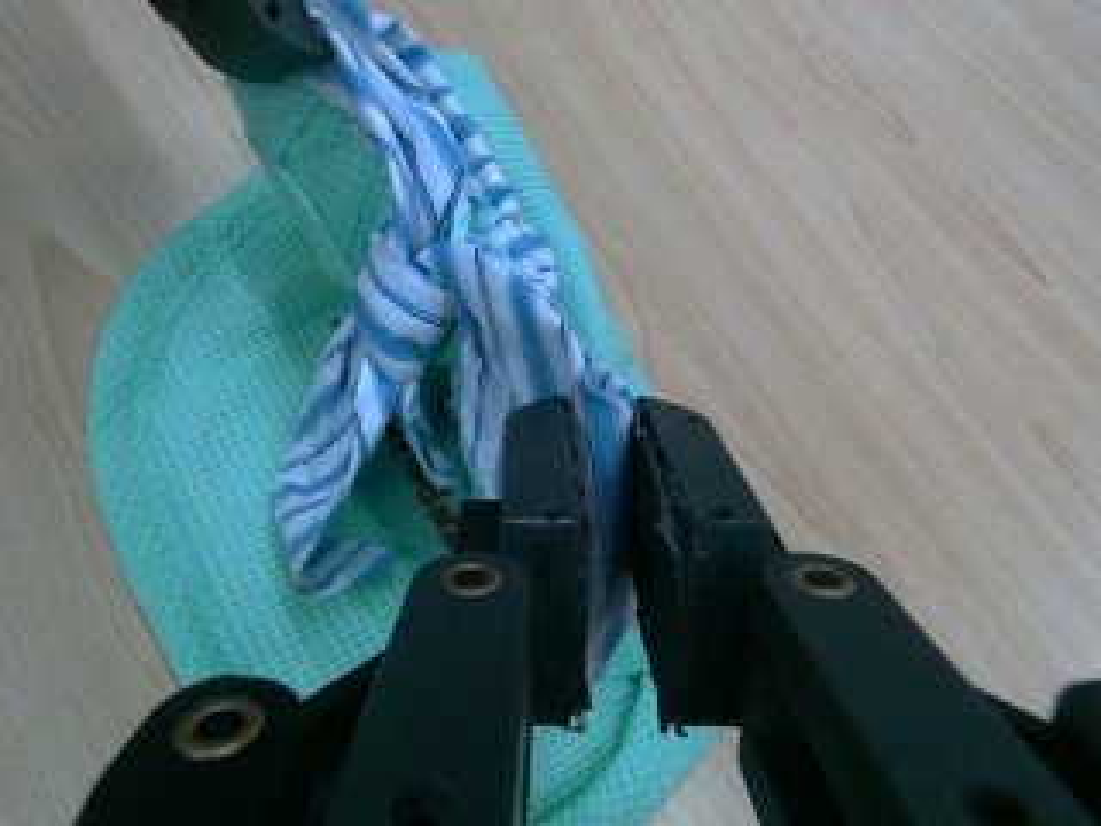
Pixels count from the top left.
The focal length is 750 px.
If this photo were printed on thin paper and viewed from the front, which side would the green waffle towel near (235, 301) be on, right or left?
Left.

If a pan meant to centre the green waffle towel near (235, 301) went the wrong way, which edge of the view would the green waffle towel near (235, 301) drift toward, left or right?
Left.

